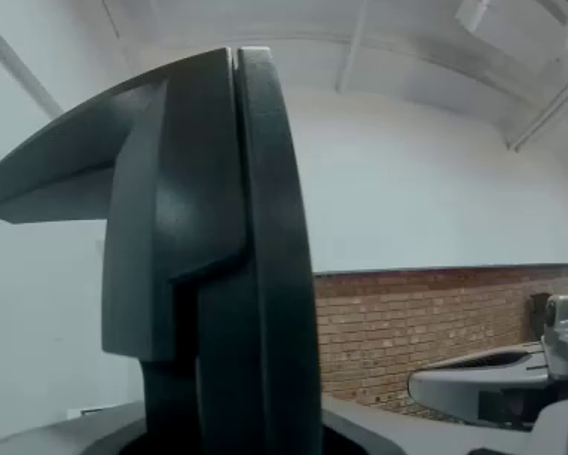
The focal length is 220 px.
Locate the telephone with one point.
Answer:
(223, 305)

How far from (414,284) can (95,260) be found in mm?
2055

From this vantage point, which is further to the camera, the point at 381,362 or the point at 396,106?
the point at 396,106

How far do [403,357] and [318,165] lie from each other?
141.5 cm

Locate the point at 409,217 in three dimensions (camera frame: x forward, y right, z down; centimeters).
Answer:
(156.2, 88.2, -9.4)

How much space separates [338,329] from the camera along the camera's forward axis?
130.1 cm

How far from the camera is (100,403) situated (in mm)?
707

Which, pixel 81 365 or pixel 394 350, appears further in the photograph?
pixel 394 350

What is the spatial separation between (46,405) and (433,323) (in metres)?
2.257

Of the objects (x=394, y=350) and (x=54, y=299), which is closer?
(x=54, y=299)

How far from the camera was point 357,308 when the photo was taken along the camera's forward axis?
136.9 cm

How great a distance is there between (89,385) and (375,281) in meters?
1.834

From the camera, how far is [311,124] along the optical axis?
1.826 meters

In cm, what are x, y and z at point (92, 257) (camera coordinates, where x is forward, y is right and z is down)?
(98.0, -106.8, 12.2)

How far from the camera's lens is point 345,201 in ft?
5.053

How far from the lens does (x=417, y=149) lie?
1869mm

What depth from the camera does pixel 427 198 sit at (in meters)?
1.662

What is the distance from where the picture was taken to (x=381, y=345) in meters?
1.285
